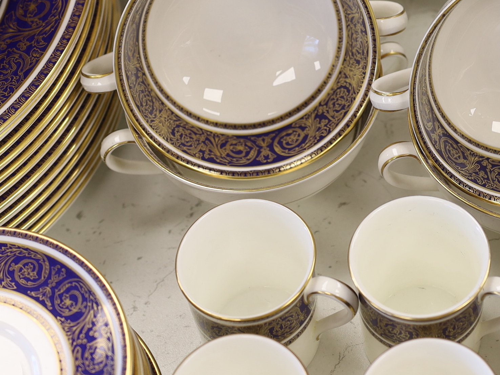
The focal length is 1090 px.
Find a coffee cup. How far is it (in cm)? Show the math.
Position in the image: (257, 276)
Edges: (188, 230), (338, 326)
Span in the image = sqrt((338 - 188)^2 + (326 - 230)^2) = 178 px
True span: about 7.8 cm
Depth = focal length * true span / span in the image = 1090 * 7.8 / 178 = 47.8 cm
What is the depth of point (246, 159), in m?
0.523
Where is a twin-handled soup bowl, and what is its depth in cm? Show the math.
Position in the image: (245, 61)
Edges: (88, 89), (400, 9)
Span in the image = sqrt((400 - 88)^2 + (89 - 9)^2) = 322 px
True span: about 15.8 cm
Depth = focal length * true span / span in the image = 1090 * 15.8 / 322 = 53.5 cm
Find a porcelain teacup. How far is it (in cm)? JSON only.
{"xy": [425, 275], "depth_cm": 50.0}
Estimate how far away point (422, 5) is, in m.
0.598
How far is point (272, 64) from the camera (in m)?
0.553
